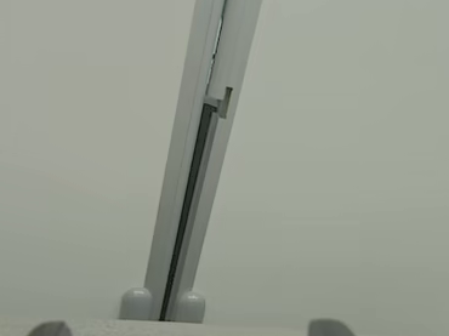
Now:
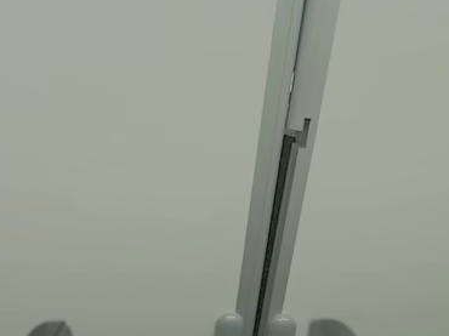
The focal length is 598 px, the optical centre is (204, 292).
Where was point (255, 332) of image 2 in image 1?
[163, 310]
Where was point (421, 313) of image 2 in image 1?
[331, 299]
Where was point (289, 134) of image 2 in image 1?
[209, 103]
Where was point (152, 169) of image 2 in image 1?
[58, 128]
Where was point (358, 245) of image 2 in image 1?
[273, 226]
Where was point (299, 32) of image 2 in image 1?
out of view
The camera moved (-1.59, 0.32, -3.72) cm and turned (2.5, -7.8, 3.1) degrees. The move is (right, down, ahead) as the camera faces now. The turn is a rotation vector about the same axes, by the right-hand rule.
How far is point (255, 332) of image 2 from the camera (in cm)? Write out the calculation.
In image 1: (163, 310)
Lens distortion: small
Corrected for the turn = (163, 310) rotated by (-2.5, 7.8, -3.1) degrees = (246, 336)
Shift in x = 246 - 255 = -9 px, too small to triangulate
Depth: about 83.3 cm
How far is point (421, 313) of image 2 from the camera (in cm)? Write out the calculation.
In image 1: (331, 299)
Lens distortion: small
Corrected for the turn = (331, 299) rotated by (-2.5, 7.8, -3.1) degrees = (420, 317)
Shift in y = 317 - 313 = 4 px, too small to triangulate
Depth: about 84.5 cm
